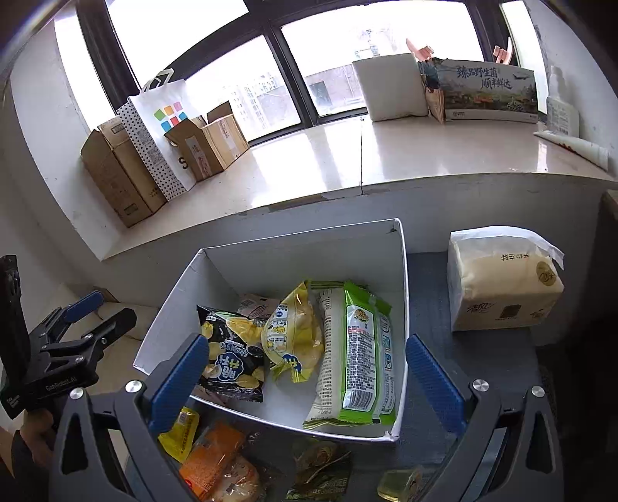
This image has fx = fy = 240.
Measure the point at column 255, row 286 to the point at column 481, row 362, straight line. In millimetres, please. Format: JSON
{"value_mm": 334}
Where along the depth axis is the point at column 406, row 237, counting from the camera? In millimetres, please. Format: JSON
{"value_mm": 325}
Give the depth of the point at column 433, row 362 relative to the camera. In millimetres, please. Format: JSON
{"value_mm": 81}
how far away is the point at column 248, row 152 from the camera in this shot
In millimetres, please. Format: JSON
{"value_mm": 744}
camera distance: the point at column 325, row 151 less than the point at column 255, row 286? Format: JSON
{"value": false}
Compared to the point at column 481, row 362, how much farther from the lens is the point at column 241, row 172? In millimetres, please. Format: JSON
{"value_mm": 360}
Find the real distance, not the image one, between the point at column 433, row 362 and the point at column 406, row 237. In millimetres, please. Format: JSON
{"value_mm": 276}
